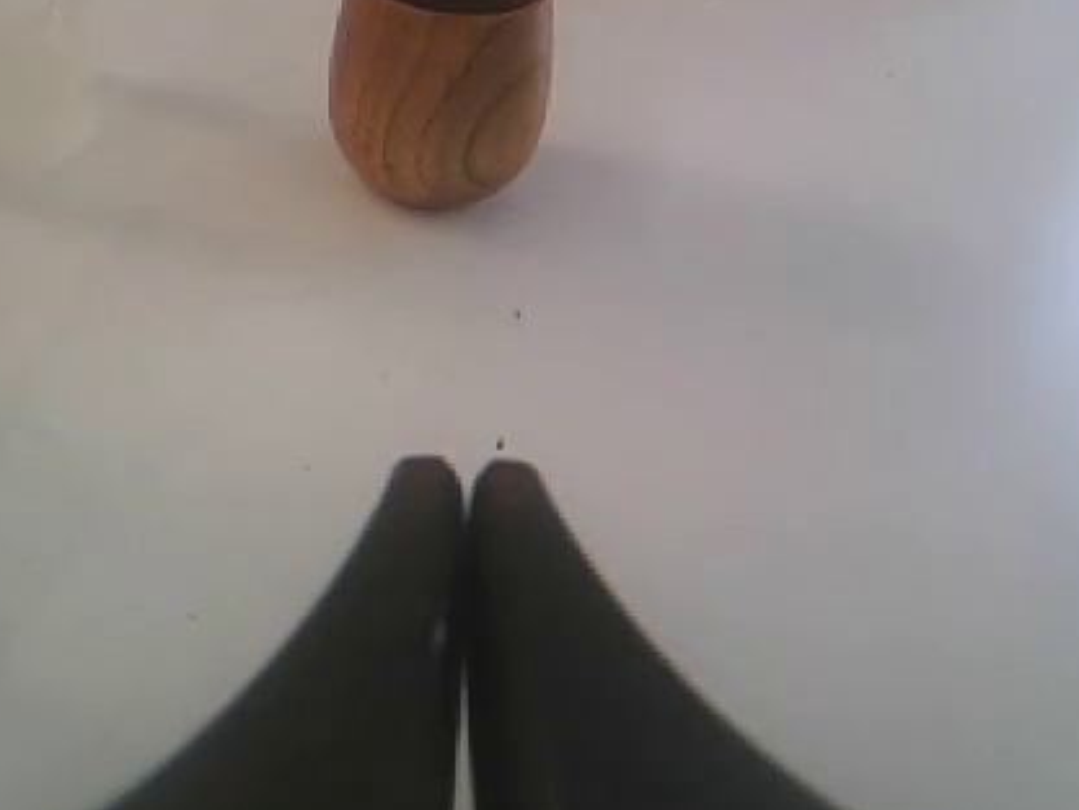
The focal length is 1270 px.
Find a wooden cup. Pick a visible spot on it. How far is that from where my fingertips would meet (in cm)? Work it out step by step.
Where the fingertips would meet: at (469, 605), depth ≈ 12.0 cm
Wooden cup: at (441, 65), depth ≈ 39.4 cm
Ahead = object depth - fingertip depth = 39.4 - 12.0 = 27.4 cm
Right of the fingertips ≈ -0.5 cm
Down from the fingertips ≈ -9.0 cm
Distance = √(ahead² + right² + down²) = √(27.4² + (-0.5)² + (-9.0)²) = 28.8 cm
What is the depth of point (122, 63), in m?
0.508
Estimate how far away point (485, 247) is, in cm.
43.2
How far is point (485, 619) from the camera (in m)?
0.094
